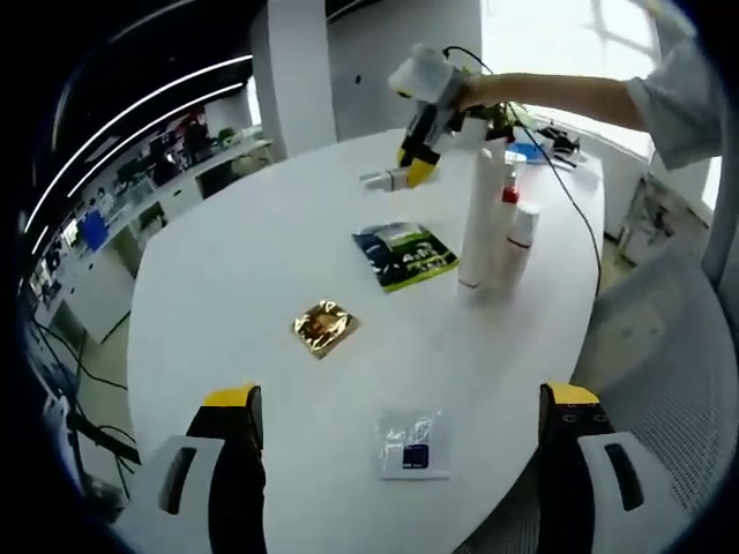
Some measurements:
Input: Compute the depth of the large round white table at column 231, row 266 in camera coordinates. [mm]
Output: Maybe 378 mm.
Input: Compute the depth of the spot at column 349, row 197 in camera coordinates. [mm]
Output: Maybe 523 mm.
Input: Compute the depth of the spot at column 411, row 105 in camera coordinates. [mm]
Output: Maybe 2298 mm.
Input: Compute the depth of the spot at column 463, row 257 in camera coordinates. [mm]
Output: Maybe 248 mm.
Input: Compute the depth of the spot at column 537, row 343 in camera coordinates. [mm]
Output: Maybe 238 mm.
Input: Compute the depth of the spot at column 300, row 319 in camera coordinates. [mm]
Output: Maybe 285 mm.
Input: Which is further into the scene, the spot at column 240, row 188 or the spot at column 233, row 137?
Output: It would be the spot at column 233, row 137.
